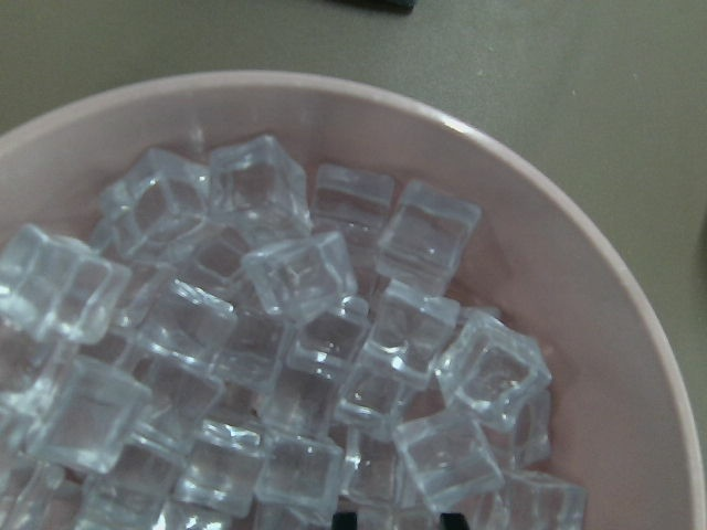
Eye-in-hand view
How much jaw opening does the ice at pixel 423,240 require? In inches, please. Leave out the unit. 0.9
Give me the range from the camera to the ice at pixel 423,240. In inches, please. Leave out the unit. 5.7
